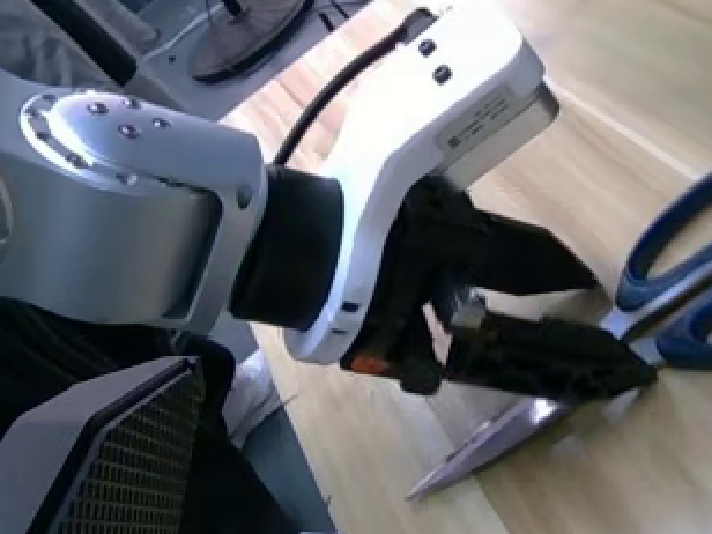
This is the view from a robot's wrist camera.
Please estimate how far pixel column 176, row 262 lies from pixel column 105, row 512. (Unit: m)
Answer: 0.19 metres
Checking: how far is pixel column 105, row 512 from my camera right now? (Unit: m)
Answer: 0.08 metres
how far between pixel column 421, row 377 and pixel column 234, row 188
(Unit: m)
Answer: 0.09 metres
What's the distance to pixel column 234, row 188 from the camera position? (Unit: m)
Answer: 0.27 metres
Checking: how far is pixel column 428, row 199 from pixel column 609, row 100? (Unit: m)
Answer: 0.18 metres
